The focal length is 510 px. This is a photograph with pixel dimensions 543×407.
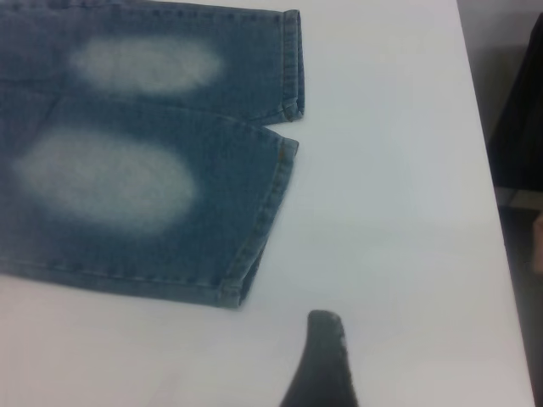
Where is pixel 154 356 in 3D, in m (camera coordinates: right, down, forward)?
(-0.089, 0.118, 0.413)

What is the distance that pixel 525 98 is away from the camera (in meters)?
0.877

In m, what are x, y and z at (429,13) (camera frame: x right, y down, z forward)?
(0.205, -0.247, 0.657)

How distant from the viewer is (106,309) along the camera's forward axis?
1.432ft

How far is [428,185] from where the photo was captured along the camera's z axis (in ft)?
1.654

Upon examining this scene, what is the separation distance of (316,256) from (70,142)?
0.280m

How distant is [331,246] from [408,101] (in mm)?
208

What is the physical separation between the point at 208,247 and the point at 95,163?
0.505 feet

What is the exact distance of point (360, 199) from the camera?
0.495m

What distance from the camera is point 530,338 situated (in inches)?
17.51

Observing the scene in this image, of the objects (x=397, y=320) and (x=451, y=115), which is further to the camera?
(x=451, y=115)

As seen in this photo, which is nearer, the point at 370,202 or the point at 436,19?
the point at 370,202

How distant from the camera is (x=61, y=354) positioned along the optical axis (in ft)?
1.364

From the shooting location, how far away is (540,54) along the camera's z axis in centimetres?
83.5

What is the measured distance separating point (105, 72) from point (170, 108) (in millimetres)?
107

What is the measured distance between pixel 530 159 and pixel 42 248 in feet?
2.590

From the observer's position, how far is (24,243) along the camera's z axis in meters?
0.470

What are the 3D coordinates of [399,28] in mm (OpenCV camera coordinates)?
(163, -222, 640)

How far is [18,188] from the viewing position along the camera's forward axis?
1.653 feet

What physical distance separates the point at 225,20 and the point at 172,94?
139 mm
